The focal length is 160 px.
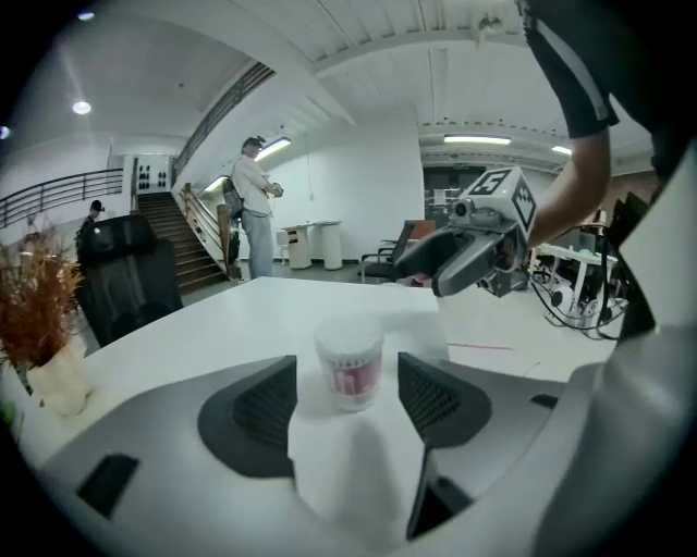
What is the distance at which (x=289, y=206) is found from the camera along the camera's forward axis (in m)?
3.210

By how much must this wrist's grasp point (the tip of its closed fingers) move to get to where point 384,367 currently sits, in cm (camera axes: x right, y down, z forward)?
(3.8, 6.0, 8.2)

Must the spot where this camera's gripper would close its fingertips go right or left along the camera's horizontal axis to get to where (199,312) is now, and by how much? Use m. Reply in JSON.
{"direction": "left", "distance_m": 0.373}

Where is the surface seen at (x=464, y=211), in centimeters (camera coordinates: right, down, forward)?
(15.8, -9.2, 18.9)

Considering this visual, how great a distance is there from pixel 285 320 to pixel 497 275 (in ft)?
1.159

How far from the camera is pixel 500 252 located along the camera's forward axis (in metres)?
0.141

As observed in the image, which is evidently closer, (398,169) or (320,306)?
(320,306)

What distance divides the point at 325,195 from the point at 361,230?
0.969 metres

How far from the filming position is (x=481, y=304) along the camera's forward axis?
156.9cm

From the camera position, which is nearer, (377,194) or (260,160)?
(377,194)

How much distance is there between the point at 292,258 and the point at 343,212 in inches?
49.21

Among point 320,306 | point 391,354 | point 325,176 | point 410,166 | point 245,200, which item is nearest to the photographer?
point 391,354

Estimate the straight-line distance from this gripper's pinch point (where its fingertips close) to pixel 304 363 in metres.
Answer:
0.132

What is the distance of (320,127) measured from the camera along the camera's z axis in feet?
7.986

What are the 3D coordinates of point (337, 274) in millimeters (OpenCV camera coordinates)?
(-188, -58, 2482)

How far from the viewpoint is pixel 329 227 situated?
2.548m

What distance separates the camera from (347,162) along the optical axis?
2510 mm

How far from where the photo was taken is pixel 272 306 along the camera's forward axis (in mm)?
368

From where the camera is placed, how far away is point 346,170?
2563mm

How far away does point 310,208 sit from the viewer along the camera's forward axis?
3044 mm

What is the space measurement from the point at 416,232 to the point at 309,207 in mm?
2061

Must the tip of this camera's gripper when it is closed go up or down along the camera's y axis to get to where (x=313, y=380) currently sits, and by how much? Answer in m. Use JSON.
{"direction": "down", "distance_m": 0.071}

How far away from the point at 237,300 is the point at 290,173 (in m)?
3.568

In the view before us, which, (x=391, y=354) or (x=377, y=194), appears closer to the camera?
(x=391, y=354)

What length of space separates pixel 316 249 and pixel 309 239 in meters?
0.244

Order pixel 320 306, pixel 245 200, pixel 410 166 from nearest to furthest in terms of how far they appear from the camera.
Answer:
pixel 320 306 → pixel 245 200 → pixel 410 166

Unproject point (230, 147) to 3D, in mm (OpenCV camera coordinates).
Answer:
(-2300, -2544, 2235)
